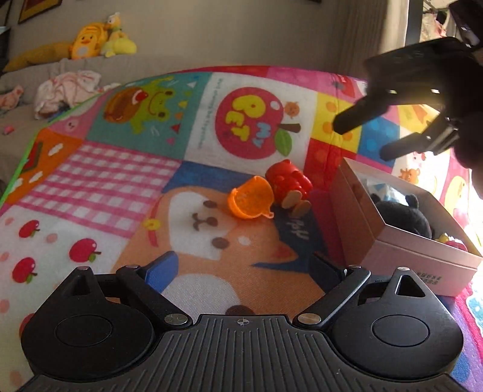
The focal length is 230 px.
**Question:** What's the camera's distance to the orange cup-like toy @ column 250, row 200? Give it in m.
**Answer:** 0.247 m

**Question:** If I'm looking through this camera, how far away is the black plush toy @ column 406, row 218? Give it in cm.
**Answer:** 18.2 cm

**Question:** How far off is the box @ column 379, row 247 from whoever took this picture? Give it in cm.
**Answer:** 16.8 cm

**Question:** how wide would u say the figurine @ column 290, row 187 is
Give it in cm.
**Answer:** 4.8 cm

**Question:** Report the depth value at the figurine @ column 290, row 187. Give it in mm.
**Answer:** 256 mm

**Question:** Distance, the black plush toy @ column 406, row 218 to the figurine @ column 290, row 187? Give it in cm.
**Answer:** 13.6 cm

